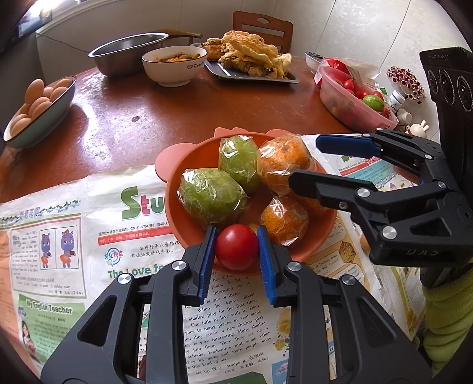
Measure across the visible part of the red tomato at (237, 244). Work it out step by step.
True size ≈ 3.0 cm
Edges: (234, 270), (240, 223)
Apparent size = √((240 - 234)² + (270 - 223)²) = 47 px
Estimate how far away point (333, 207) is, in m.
0.090
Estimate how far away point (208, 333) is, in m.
0.101
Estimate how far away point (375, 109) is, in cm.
24.9
